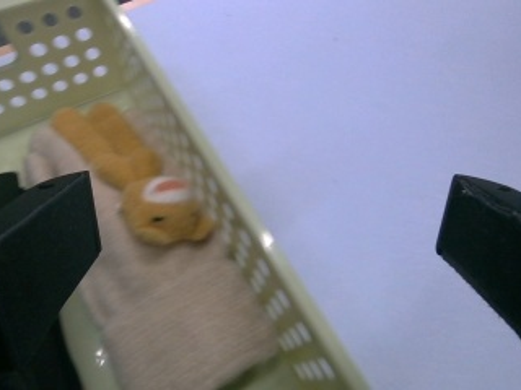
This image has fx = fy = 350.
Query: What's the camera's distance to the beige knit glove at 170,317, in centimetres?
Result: It's about 16.1cm away.
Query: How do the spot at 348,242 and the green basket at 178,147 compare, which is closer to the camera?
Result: I'd say the green basket at 178,147.
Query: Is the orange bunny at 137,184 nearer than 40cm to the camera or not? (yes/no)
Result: Yes.
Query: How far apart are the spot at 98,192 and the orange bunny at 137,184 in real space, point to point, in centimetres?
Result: Around 2.6cm.
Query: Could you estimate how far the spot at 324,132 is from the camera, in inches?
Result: Its depth is about 10.6in.
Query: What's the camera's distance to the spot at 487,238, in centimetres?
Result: Close to 7.7cm.
